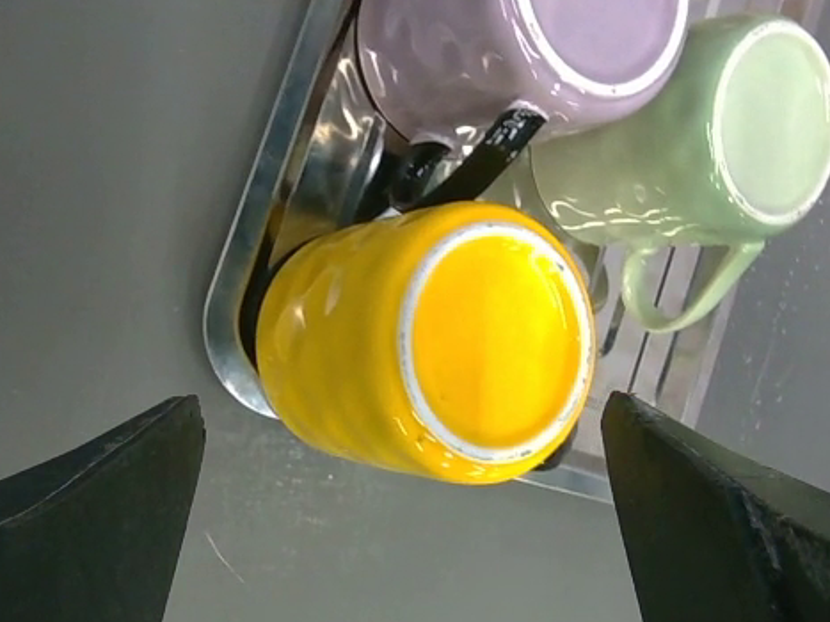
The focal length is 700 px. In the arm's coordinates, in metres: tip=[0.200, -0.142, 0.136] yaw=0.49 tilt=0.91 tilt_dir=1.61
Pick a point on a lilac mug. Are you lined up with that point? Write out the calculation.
Lilac mug: at (525, 11)
Spot straight below the gripper: (267, 362)
Error right in the picture ≈ 0.058 m
Error up in the picture ≈ 0.103 m
Picture right, in the arm's axes = (cos(yaw), sin(yaw)) = (cos(0.49), sin(0.49)) = (0.882, 0.471)
Picture up, in the arm's axes = (-sin(yaw), cos(yaw)) = (-0.471, 0.882)
Move = error right · picture right + error up · picture up = 0.058 · (0.882, 0.471) + 0.103 · (-0.471, 0.882) = (0.003, 0.118) m
New position = tip + move = (0.200, -0.142) + (0.003, 0.118) = (0.203, -0.024) m
Distance to move = √(0.003² + 0.118²) = 0.118 m
Lined up (within 0.02 m)? 0.118 ≥ 0.02, so no
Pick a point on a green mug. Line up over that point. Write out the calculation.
Green mug: at (724, 160)
Spot straight below the gripper: (267, 362)
Error right in the picture ≈ 0.142 m
Error up in the picture ≈ 0.066 m
Picture right, in the arm's axes = (cos(yaw), sin(yaw)) = (cos(0.49), sin(0.49)) = (0.882, 0.471)
Picture up, in the arm's axes = (-sin(yaw), cos(yaw)) = (-0.471, 0.882)
Move = error right · picture right + error up · picture up = 0.142 · (0.882, 0.471) + 0.066 · (-0.471, 0.882) = (0.094, 0.125) m
New position = tip + move = (0.200, -0.142) + (0.094, 0.125) = (0.294, -0.017) m
Distance to move = √(0.094² + 0.125²) = 0.156 m
Lined up before the move (within 0.02 m)? 0.156 ≥ 0.02, so no
